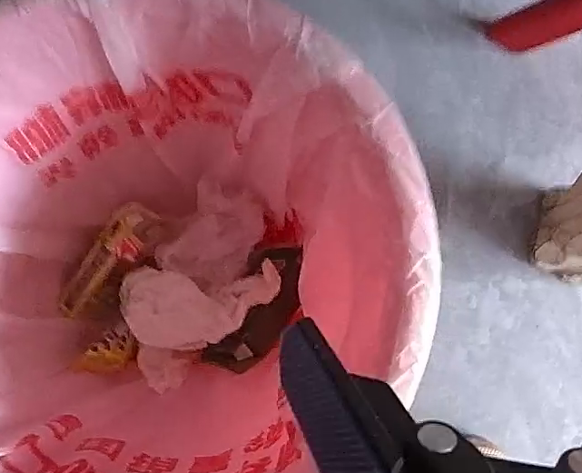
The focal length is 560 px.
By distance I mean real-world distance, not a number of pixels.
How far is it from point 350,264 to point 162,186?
18.0 cm

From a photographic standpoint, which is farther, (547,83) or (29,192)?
(547,83)

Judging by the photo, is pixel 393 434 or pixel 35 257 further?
pixel 35 257

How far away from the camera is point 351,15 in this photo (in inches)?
19.64

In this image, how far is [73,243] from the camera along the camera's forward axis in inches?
15.65

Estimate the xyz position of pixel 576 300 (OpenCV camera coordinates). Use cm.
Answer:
(27.2, 6.2, 47.1)

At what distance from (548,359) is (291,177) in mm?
320

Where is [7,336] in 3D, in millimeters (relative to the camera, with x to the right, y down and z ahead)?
(-172, 66, 312)

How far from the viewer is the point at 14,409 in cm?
27.0

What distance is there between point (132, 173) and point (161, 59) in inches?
5.20

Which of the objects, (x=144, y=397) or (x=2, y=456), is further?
(x=144, y=397)

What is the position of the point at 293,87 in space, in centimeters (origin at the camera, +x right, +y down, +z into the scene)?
(0.3, -6.1, 22.6)

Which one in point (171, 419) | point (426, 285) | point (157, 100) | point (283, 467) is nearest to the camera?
point (426, 285)

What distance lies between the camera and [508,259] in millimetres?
474

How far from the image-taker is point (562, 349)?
1.528 feet

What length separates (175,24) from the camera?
0.230 metres

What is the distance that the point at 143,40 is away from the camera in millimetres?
244

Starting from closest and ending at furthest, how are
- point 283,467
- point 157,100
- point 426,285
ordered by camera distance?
point 426,285
point 283,467
point 157,100

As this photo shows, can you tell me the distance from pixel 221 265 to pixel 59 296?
124 mm

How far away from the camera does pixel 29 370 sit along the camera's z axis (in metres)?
0.315

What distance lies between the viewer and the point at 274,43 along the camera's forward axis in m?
0.213

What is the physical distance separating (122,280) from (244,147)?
0.151m

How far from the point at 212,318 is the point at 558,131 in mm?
366
